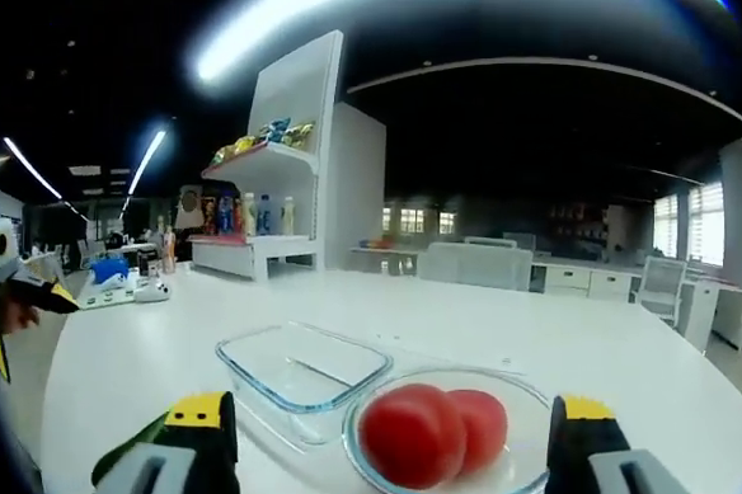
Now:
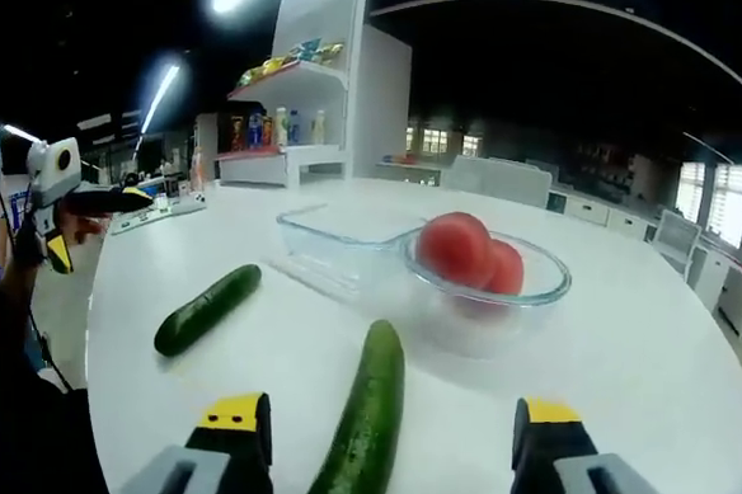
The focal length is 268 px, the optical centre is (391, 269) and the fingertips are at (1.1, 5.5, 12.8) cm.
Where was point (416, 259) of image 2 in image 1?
[360, 449]
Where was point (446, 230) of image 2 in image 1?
[394, 416]
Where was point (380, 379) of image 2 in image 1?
out of view
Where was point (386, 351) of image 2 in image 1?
out of view
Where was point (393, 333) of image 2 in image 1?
out of view
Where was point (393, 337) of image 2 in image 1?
out of view
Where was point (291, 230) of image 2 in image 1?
[230, 370]
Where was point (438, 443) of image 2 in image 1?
out of view
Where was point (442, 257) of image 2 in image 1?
[391, 455]
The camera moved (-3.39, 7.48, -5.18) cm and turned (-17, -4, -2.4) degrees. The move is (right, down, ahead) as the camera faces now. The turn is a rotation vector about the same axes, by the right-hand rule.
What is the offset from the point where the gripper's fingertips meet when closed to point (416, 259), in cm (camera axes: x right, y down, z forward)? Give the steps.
Same point in image 1: (360, 449)
Lens distortion: too large to triangulate
Depth by eye ~ 22.4 cm
Right of the camera = (x - centre x) * depth / focal length = (416 - 391) * 22.4 / 268 = 2.1 cm
Down from the camera = (y - centre y) * depth / focal length = (259 - 269) * 22.4 / 268 = -0.8 cm
Offset = (right, down, depth) - fingertips = (2.1, -0.8, 22.4) - (1.1, 5.5, 12.8) = (1.0, -6.3, 9.6) cm
Between the fingers? no
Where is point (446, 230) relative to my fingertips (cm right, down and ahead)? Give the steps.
Same point in image 1: (394, 416)
Lens distortion: too large to triangulate
Depth by eye ~ 20.1 cm
Right of the camera = (x - centre x) * depth / focal length = (446 - 391) * 20.1 / 268 = 4.1 cm
Down from the camera = (y - centre y) * depth / focal length = (230 - 269) * 20.1 / 268 = -2.9 cm
Offset = (right, down, depth) - fingertips = (4.1, -2.9, 20.1) - (1.1, 5.5, 12.8) = (3.0, -8.4, 7.3) cm
Between the fingers? no
